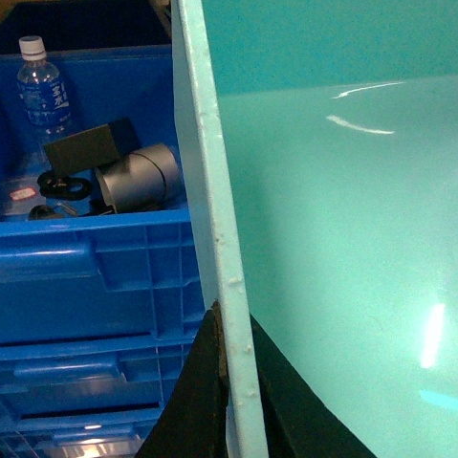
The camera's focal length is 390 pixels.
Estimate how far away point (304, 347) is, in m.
0.153
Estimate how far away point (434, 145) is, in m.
0.180
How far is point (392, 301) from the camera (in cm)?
16.1
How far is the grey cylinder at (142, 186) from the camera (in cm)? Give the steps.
Real size ≈ 6.9 cm
Opposite edges: (131, 154), (149, 206)
Apparent size = √((149 - 131)² + (206 - 154)²) = 55 px
Depth = focal length × real size / apparent size = 390 × 6.9 / 55 = 48.9 cm
